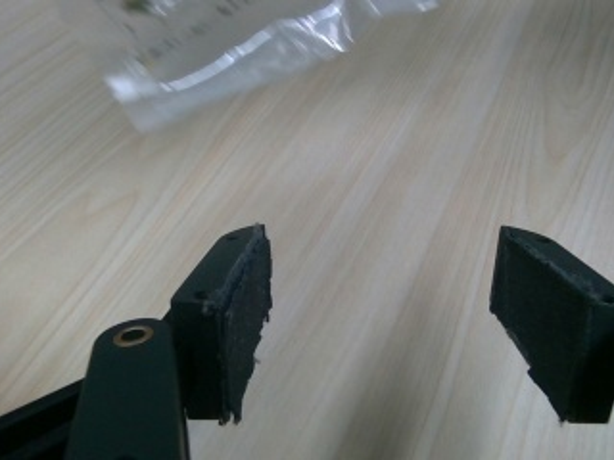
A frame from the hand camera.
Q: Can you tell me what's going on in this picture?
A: A dark gripper with rough-edged pads is held over a pale wood-grain surface. Near the top, a shiny see-through plastic bag with some blurry print is partly in view. Nothing is being held.
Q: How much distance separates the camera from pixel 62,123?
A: 9.0 inches
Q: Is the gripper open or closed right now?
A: Open
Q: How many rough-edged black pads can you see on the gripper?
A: There are two rough-edged black pads.
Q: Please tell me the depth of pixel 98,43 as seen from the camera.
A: 10.4 inches
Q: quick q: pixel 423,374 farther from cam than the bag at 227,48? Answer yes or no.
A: No
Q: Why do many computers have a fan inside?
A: The fan moves air through to keep the parts from overheating.
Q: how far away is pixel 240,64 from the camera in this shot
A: 9.5 inches
